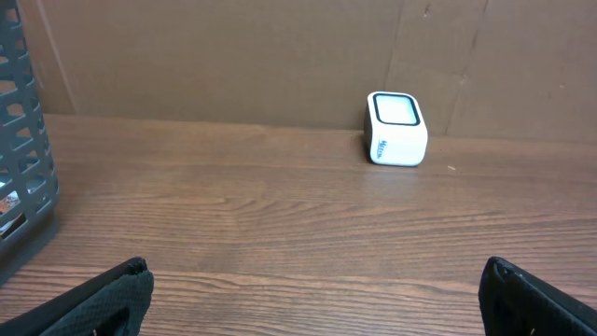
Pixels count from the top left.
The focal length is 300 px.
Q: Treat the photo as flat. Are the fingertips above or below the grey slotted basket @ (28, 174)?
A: below
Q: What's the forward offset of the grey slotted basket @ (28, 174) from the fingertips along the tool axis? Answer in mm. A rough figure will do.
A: 186
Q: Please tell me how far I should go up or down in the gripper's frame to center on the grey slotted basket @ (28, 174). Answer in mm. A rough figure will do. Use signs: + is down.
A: +60
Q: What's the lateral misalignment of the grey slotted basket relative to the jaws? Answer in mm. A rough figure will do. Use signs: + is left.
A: +261
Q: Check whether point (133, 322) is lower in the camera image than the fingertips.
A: yes
